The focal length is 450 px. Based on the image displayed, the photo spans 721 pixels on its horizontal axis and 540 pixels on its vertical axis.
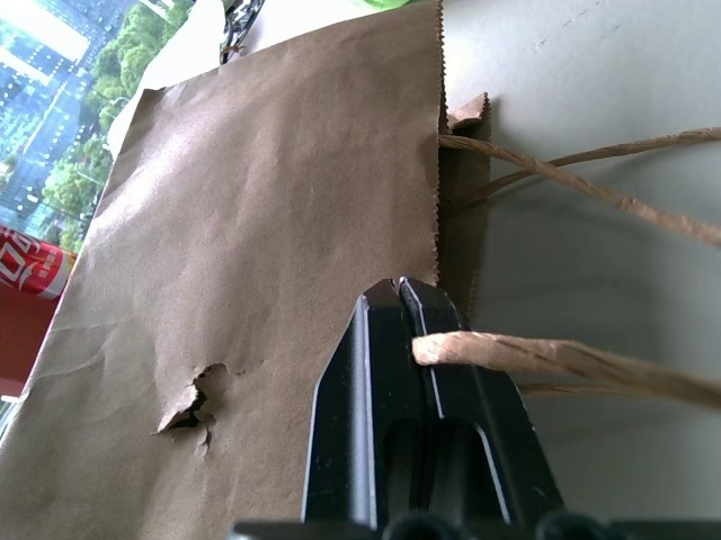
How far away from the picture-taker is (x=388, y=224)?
116mm

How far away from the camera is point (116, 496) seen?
118 mm

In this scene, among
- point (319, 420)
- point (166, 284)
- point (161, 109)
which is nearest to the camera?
point (319, 420)

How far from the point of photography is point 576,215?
136mm

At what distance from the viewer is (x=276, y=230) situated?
129 millimetres

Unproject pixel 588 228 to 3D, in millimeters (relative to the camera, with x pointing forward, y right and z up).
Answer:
(132, 68, 14)

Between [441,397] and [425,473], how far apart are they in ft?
0.039

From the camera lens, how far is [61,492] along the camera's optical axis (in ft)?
0.404

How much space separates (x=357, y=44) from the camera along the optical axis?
5.81 inches

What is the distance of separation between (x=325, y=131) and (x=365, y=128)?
0.014 meters

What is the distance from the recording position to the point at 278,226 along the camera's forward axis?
0.424 feet

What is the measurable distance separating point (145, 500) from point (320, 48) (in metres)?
0.150

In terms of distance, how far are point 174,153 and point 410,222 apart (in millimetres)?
107

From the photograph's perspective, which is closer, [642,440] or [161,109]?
[642,440]

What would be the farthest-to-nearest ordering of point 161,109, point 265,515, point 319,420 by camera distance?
point 161,109, point 265,515, point 319,420

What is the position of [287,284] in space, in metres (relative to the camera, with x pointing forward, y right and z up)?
(0.121, -0.019, -0.002)

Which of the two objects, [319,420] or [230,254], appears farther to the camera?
[230,254]

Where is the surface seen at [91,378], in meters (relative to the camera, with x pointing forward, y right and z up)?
(0.139, -0.084, -0.033)

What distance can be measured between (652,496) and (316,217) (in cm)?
10.5

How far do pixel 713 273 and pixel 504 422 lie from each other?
0.264 feet

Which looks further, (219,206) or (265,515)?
(219,206)

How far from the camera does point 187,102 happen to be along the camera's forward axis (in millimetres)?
186

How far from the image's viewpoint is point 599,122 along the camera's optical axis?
143 millimetres
